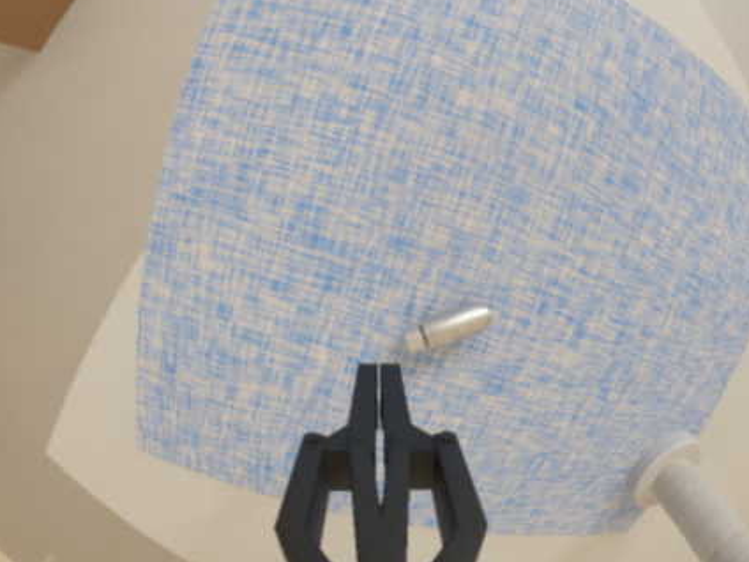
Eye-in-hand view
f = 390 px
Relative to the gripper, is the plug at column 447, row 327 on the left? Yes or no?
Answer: No
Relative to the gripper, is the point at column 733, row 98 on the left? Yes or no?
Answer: No
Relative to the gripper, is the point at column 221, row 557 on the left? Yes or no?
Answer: Yes
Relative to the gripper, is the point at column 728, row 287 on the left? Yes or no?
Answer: No
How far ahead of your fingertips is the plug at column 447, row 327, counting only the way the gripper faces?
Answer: Roughly 2.1 inches ahead of the tips.
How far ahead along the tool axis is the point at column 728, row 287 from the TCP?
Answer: 3.1 inches ahead.
